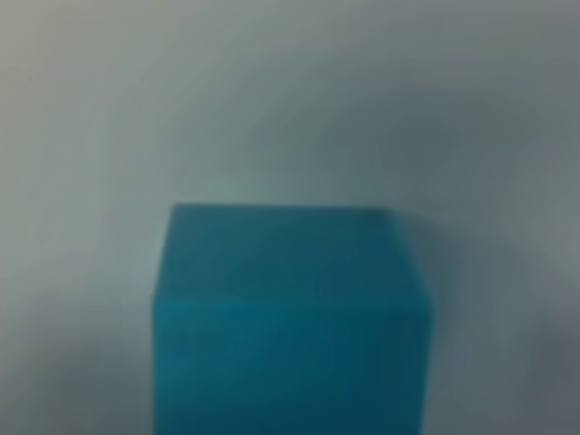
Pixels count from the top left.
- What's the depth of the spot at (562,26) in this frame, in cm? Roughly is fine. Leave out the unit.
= 16
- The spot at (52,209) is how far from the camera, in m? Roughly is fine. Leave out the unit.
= 0.16
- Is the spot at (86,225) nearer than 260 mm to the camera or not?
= Yep
